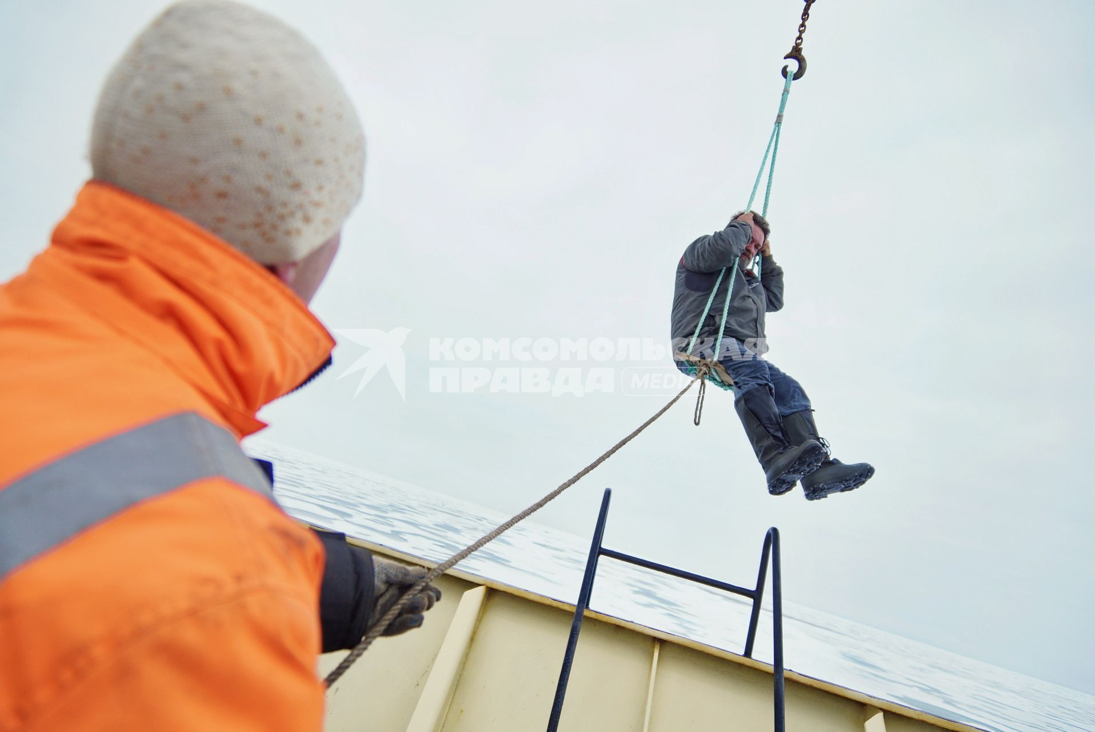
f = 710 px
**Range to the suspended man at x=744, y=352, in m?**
About 2.807 meters from the camera.

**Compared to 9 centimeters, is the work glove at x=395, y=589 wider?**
Yes.

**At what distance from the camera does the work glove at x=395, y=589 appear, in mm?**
The depth is 1079 millimeters.

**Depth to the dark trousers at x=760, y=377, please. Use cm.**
Approximately 269.6 centimeters.

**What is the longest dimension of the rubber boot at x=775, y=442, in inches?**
That's around 15.0 inches.

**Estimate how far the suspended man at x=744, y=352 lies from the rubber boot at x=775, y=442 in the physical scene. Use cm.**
39.0 centimeters or so.

